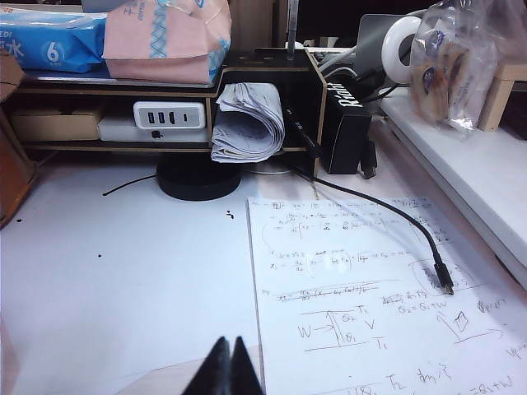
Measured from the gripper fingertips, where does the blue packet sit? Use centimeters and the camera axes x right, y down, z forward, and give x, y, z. [-20.8, -19.8, 29.5]
